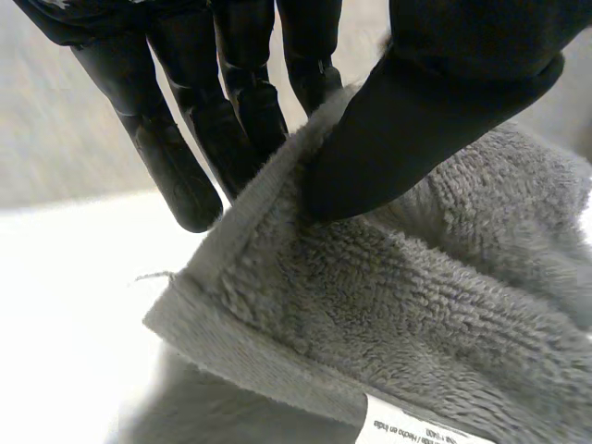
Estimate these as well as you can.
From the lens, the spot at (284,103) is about 728 millimetres away.
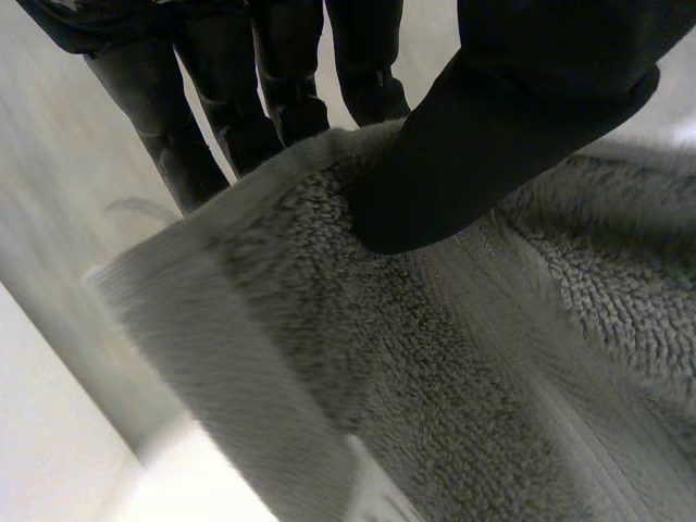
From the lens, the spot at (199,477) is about 440 millimetres away.
